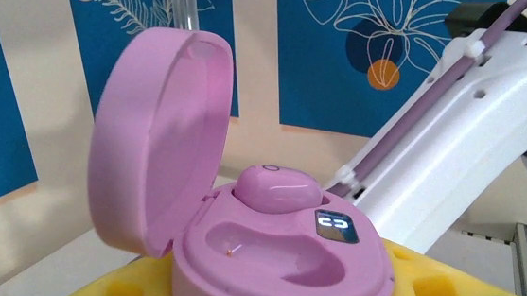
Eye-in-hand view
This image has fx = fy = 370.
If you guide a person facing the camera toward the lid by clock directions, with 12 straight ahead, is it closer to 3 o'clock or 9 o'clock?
3 o'clock
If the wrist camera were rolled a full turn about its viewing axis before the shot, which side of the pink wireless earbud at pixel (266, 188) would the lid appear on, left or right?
left
